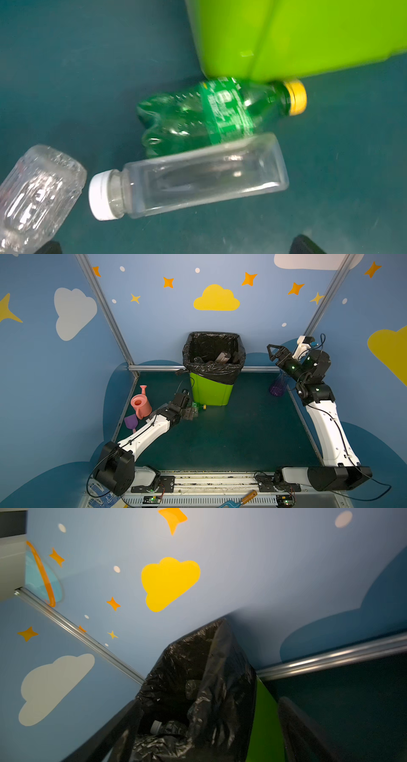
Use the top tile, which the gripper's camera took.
camera-to-surface at column 56, row 11 distance: 27.6 centimetres
farther one between the surface at column 126, row 47 and the green bottle at pixel column 211, row 114: the surface at column 126, row 47
depth to the surface at column 129, row 127: 24.2 centimetres
d(the surface at column 56, row 11, the green bottle at pixel column 211, row 114): 26.1 centimetres
the surface at column 293, row 141 / the surface at column 126, row 47 distance: 21.3 centimetres
